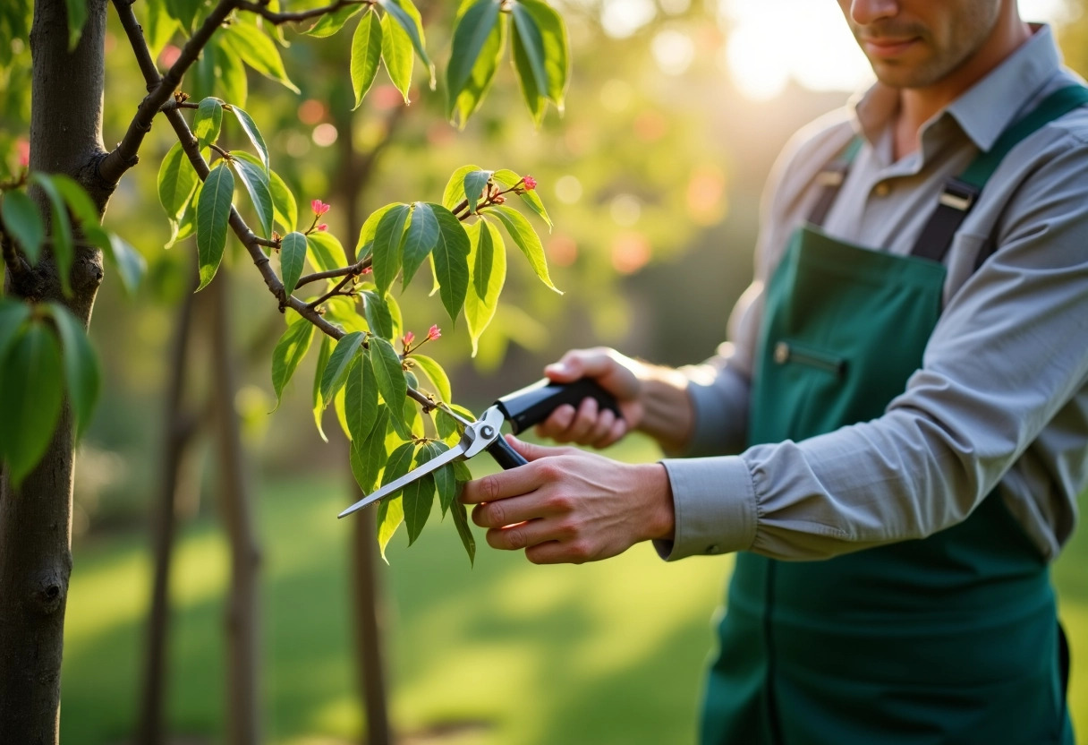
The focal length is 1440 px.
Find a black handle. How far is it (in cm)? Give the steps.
Position in the image: (549, 401)
Opposite edges: (502, 409), (610, 393)
Span in the image = √((610 − 502)² + (409 − 393)²) = 109 px
Physical span ≈ 8.6 cm
Depth = focal length × physical span / span in the image = 1440 × 8.6 / 109 = 113.6 cm
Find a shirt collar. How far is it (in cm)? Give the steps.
Position in the image: (978, 99)
Opposite edges: (859, 130), (1058, 66)
Span in the image = √((1058 − 859)² + (130 − 66)²) = 209 px
Physical span ≈ 16.0 cm
Depth = focal length × physical span / span in the image = 1440 × 16.0 / 209 = 110.2 cm
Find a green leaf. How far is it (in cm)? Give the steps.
Position in the image: (483, 278)
Opposite edges: (473, 356), (488, 222)
Span in the image = √((488 − 473)² + (356 − 222)²) = 135 px
Physical span ≈ 8.3 cm
Depth = focal length × physical span / span in the image = 1440 × 8.3 / 135 = 88.5 cm
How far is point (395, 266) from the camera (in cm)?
84.2
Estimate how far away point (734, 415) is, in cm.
133.4
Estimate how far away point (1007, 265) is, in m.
1.018
